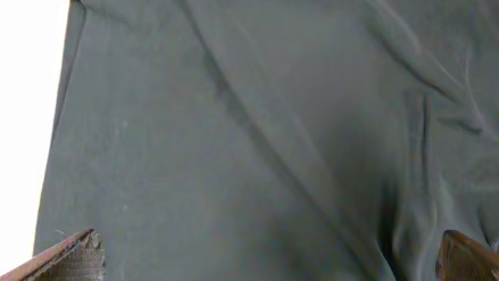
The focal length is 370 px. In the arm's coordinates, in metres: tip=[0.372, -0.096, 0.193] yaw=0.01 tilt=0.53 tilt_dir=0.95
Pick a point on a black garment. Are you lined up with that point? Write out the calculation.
Black garment: pixel (309, 115)
Spot straight below the gripper: (187, 150)
Error right in the picture ≈ 0.105 m
Error up in the picture ≈ 0.027 m
Picture right, in the arm's axes = (cos(yaw), sin(yaw)) = (cos(0.01), sin(0.01)) = (1.000, 0.010)
Picture up, in the arm's axes = (-sin(yaw), cos(yaw)) = (-0.010, 1.000)
Move = error right × picture right + error up × picture up = 0.105 × (1.000, 0.010) + 0.027 × (-0.010, 1.000) = (0.105, 0.028) m
Goal = tip + move = (0.372, -0.096) + (0.105, 0.028) = (0.477, -0.068) m
Length of the move = √(0.105² + 0.028²) = 0.109 m
Lined up (within 0.02 m)? 0.109 ≥ 0.02, so no
